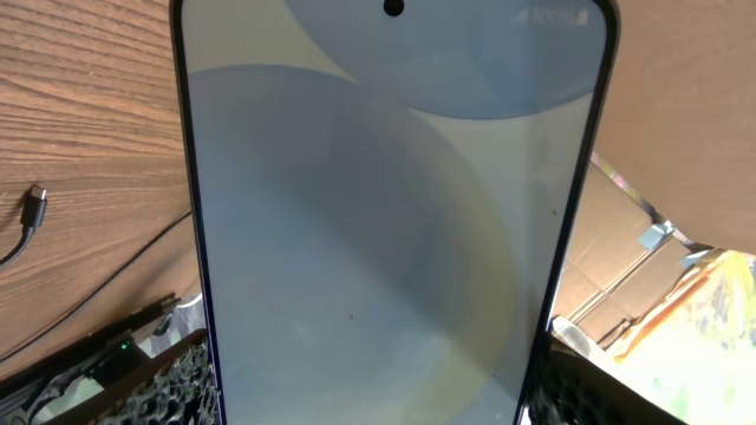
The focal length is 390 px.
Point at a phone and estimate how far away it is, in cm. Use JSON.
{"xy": [378, 237], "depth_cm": 7.7}
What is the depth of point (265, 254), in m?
0.079
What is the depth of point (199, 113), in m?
0.070
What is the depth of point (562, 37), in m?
0.062
